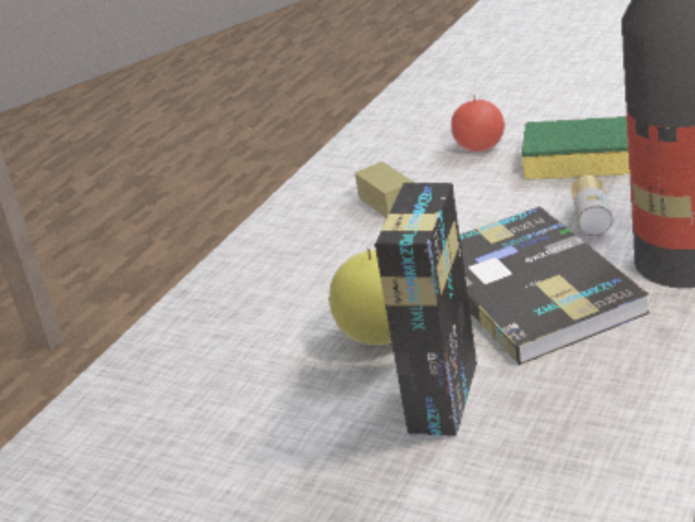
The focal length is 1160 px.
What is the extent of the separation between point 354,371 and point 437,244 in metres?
0.192

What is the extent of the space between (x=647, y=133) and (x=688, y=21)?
102 mm

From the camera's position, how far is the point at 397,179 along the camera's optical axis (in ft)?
3.857

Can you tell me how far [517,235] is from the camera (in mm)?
1069

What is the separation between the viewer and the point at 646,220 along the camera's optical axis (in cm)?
97.4

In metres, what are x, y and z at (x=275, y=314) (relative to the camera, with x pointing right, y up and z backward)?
(-0.065, -0.048, -1.061)

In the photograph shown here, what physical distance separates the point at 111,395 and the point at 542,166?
487mm

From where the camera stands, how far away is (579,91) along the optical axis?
135.9cm

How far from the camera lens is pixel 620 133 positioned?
1178 millimetres

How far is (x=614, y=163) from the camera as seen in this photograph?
116.5cm

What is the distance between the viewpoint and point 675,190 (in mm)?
939

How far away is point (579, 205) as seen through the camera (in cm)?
108.0

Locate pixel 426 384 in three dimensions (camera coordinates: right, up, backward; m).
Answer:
(0.059, -0.090, -0.859)

